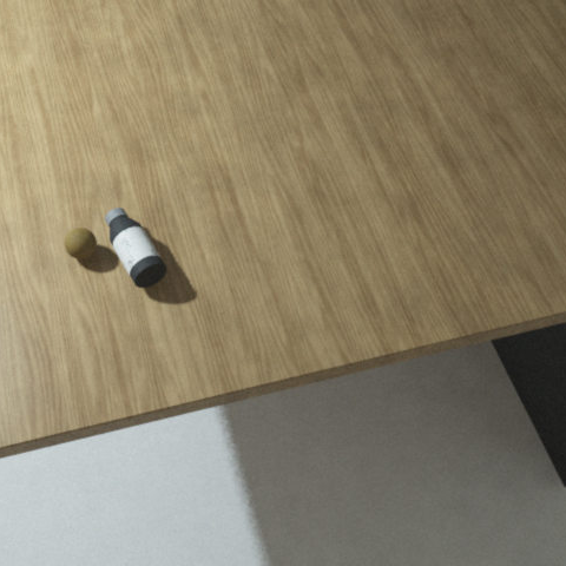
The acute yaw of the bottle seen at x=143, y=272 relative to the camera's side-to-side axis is 59°.
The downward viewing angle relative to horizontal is 57°.
